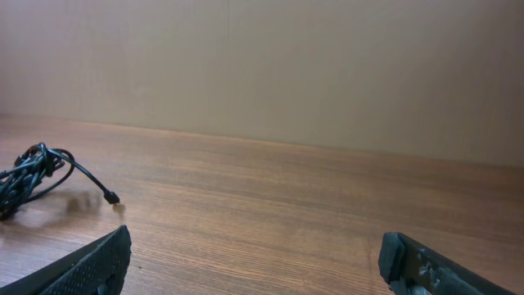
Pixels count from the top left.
How far would the fingers have to move in a straight line to touch the small black plug?
A) 38.6 cm
B) 59.4 cm
C) 91.6 cm
D) 141.2 cm
Answer:
A
